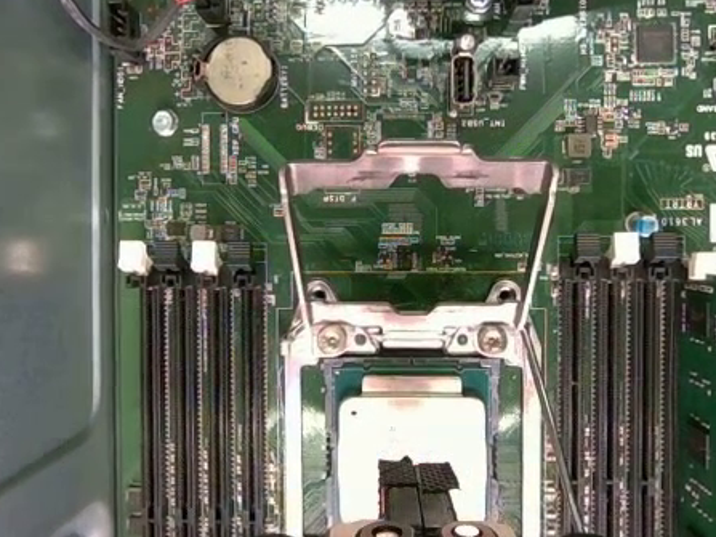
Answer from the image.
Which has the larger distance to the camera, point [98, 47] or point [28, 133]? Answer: Of point [98, 47] and point [28, 133], the one with the larger depth is point [98, 47].
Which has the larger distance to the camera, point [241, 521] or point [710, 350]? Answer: Of point [241, 521] and point [710, 350], the one with the larger depth is point [241, 521].
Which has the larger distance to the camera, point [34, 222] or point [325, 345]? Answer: Of point [34, 222] and point [325, 345], the one with the larger depth is point [325, 345].
